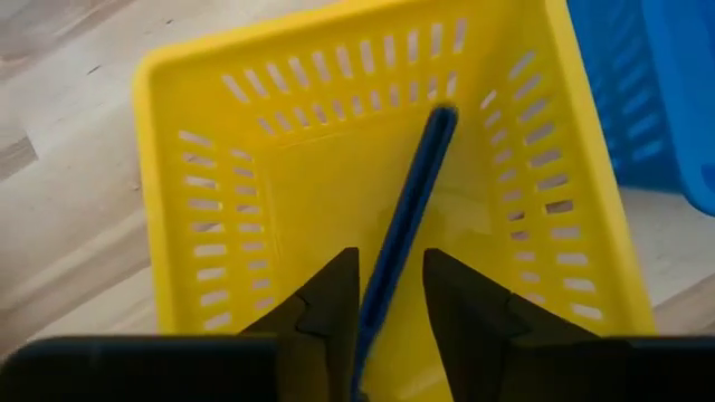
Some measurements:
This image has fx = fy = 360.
The yellow slotted tray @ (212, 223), left of the hand or right of it?
A. right
B. left
Answer:
B
What does the arm have to do, in the gripper's frame, to bring its fingertips to the dark blue stick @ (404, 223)?
Answer:
Right 6mm, up 4mm, forward 23mm
If we only count the gripper's forward direction, how far is the yellow slotted tray from the fingertips?
A. 25mm
B. 12mm
Answer:
B
